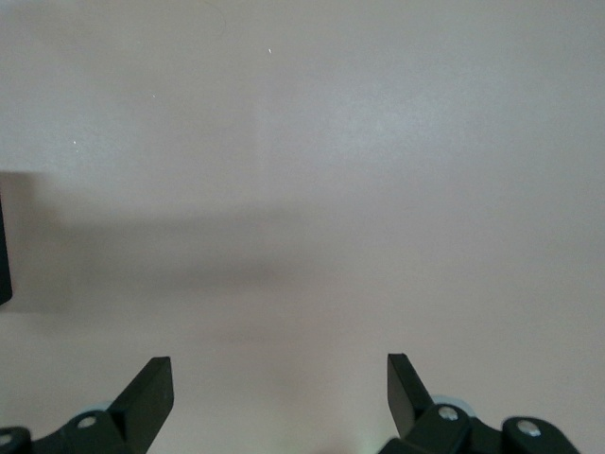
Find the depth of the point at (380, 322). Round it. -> 25 in.
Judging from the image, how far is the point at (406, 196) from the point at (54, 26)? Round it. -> 25 in.
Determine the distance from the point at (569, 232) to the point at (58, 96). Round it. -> 34 in.
